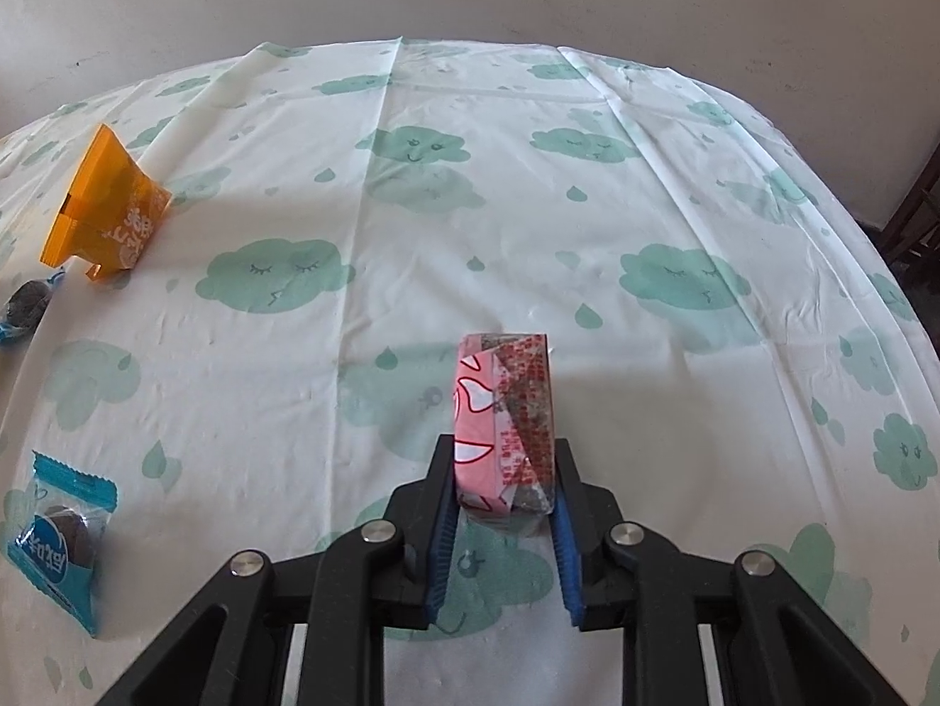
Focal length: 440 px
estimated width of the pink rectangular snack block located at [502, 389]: 24 mm.
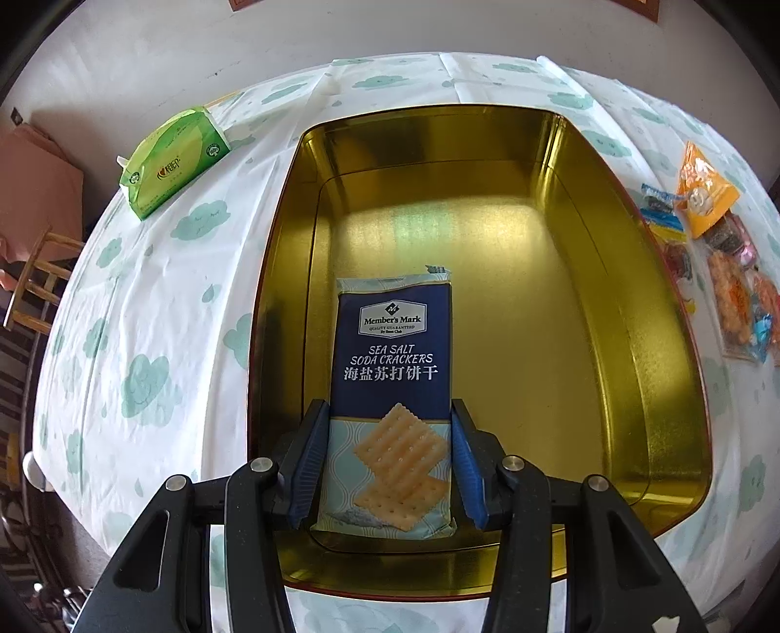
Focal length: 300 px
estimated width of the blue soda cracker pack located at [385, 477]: 46 mm.
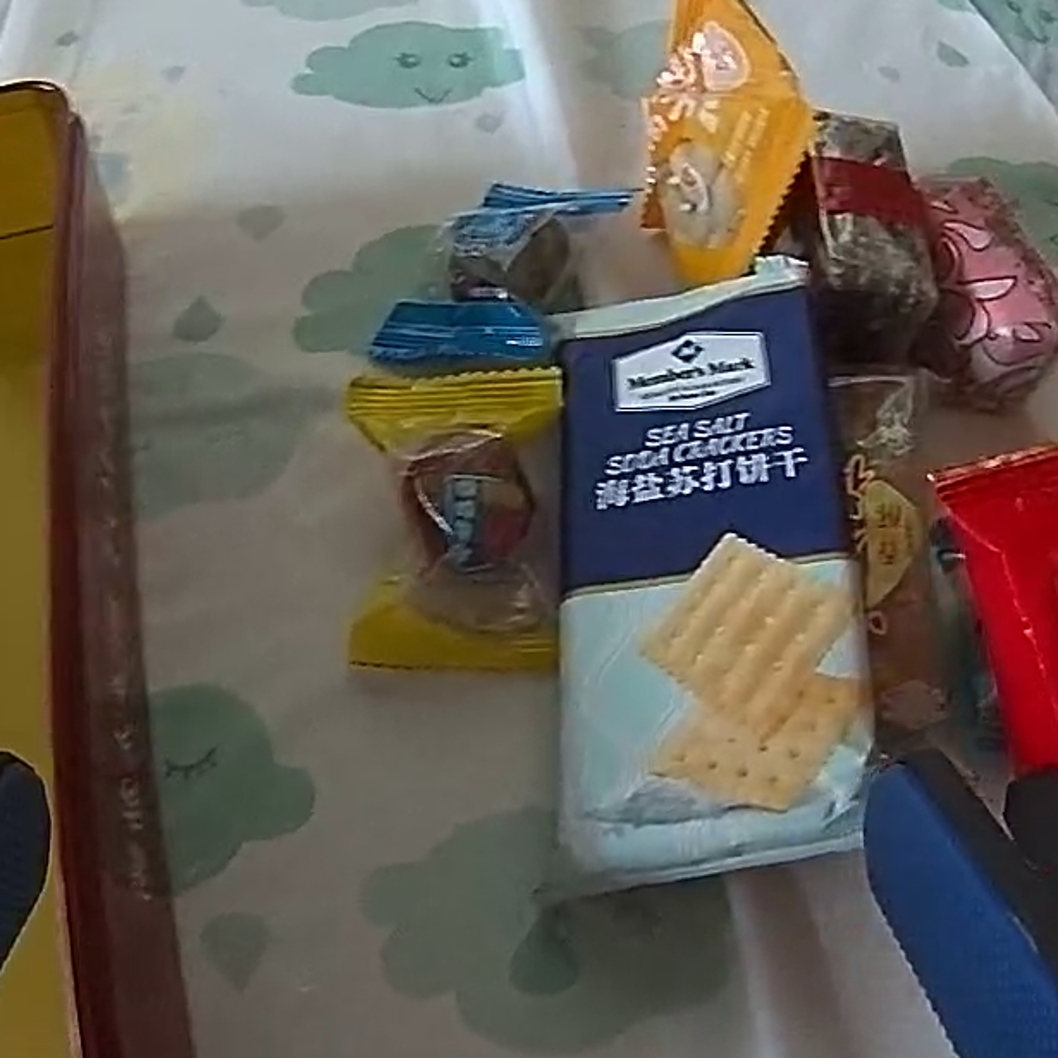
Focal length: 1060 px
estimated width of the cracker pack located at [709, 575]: 51 mm.
